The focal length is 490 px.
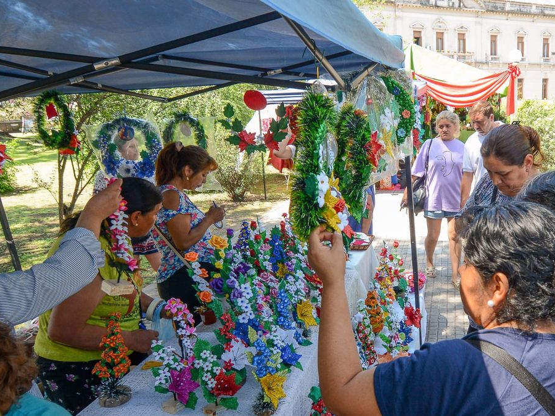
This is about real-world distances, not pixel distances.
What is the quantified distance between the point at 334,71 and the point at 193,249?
1385 millimetres

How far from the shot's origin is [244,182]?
11.8 m

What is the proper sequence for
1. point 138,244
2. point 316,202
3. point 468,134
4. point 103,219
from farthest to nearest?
point 468,134 > point 138,244 > point 103,219 > point 316,202

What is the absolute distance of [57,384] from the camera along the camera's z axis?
2.07 metres

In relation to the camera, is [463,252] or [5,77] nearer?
[463,252]

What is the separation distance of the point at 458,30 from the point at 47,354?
4299cm

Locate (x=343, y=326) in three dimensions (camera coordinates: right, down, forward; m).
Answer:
(0.15, 0.28, 1.13)

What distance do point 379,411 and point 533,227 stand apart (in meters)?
0.53

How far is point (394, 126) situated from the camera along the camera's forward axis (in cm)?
326

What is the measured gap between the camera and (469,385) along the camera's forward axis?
0.99 m

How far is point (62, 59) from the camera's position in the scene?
248 cm

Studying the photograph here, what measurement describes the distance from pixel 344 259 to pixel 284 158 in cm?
131

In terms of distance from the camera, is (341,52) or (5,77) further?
(5,77)

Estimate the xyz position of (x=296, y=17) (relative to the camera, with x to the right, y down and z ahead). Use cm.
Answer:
(4, -44, 113)

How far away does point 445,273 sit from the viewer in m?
6.06

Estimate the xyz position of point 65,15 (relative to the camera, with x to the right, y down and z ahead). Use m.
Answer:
(-1.02, -0.93, 2.38)

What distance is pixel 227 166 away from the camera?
11576 mm

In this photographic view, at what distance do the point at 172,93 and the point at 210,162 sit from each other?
5.88 meters

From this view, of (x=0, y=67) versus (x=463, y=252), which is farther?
(x=0, y=67)

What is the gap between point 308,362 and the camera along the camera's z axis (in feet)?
6.90

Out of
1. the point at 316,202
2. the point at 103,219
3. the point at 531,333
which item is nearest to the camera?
the point at 531,333

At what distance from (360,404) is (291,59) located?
2.52m

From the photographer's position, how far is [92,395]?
208cm
